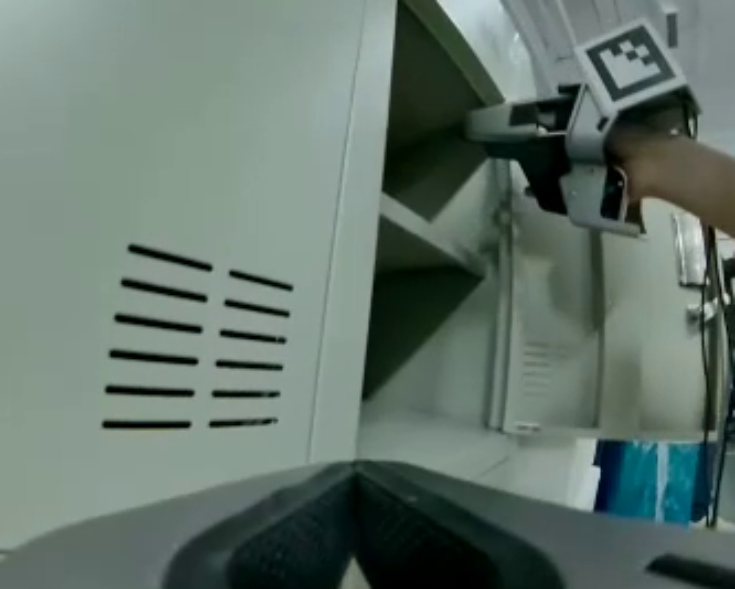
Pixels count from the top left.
the surface at <93, 292>/the surface at <614, 459> farther from lens:
the surface at <614, 459>
the surface at <232, 208>–the surface at <261, 142> distance:
3.3cm
the surface at <610, 62> z-depth:
18.5cm
which nearer the surface at <232, 208> vs the surface at <473, 204>:
the surface at <232, 208>
distant one of the surface at <583, 29>, the surface at <261, 142>:
the surface at <583, 29>
